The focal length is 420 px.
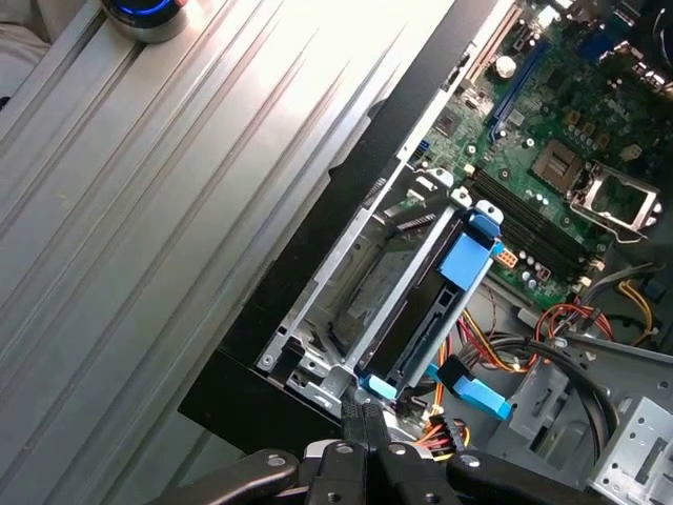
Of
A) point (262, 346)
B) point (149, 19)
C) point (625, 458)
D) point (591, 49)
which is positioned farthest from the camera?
point (591, 49)

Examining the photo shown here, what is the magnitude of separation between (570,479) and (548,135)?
0.289 meters

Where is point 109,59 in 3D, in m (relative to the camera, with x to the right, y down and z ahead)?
(-0.197, -0.172, 0.357)

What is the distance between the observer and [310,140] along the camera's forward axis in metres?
0.381

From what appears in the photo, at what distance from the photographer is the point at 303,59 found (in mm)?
380

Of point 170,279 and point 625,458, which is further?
point 170,279

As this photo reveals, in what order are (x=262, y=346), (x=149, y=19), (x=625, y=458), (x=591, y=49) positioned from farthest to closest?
(x=591, y=49) > (x=149, y=19) > (x=625, y=458) > (x=262, y=346)

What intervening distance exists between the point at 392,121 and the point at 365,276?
0.588 ft

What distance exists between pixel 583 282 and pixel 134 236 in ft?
1.306

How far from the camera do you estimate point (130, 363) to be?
1.176 ft

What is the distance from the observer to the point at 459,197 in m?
0.228

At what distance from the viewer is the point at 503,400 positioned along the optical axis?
202 millimetres

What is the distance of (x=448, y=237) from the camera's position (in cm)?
23.2

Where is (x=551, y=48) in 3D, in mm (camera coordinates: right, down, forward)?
(203, -198, 388)

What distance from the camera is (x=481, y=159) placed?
364 mm

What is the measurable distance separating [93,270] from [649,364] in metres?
0.435

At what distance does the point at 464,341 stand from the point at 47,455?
366 mm

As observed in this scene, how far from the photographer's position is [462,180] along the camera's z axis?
371 millimetres

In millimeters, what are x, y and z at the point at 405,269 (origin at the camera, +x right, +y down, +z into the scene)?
(38, 6, 231)

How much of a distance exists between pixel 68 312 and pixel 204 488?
1.086 ft

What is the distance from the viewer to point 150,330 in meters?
0.361

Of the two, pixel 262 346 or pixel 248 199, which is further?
pixel 248 199

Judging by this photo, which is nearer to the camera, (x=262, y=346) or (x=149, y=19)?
(x=262, y=346)
